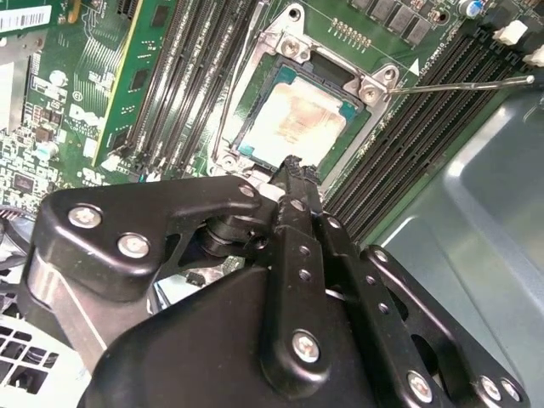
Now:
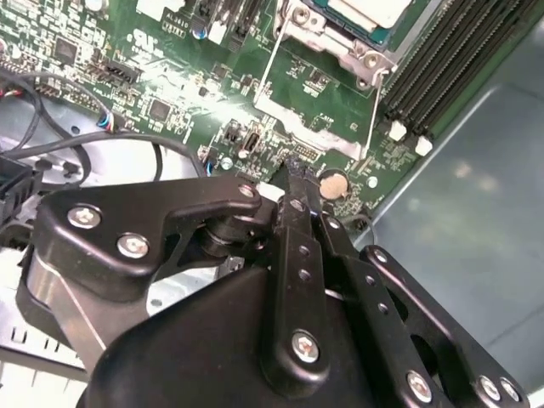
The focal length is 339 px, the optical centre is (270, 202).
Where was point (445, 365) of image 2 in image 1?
on the gripper
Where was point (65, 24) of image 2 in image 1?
[22, 164]
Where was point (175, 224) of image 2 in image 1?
on the gripper
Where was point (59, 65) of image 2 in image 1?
[19, 194]
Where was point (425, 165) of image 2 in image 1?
hidden
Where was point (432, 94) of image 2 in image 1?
[358, 217]
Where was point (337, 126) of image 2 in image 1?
hidden
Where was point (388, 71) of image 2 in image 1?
hidden
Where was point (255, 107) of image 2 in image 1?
hidden
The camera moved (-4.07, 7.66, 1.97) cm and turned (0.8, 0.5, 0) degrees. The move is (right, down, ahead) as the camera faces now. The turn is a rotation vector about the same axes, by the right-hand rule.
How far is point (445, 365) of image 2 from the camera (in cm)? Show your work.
Same point in image 1: it moves with the camera, so can't triangulate
Depth by eye ≈ 9.0 cm
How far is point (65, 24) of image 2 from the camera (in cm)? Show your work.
Same point in image 1: (22, 164)
Lens distortion: small
Without the rotation = (22, 164) rotated by (-0.8, -0.5, 0) degrees = (18, 169)
Parallax in y = 169 - 24 = 145 px
Pixels from centre = 169 - 202 = -33 px
Depth = (focal length * move down - pixels from centre * move ahead) / parallax = (339 * 7.66 - (-33) * 1.97) / 145 = (2596.74 - (-65.01)) / 145 = 2661.75 / 145 = 18.4 cm
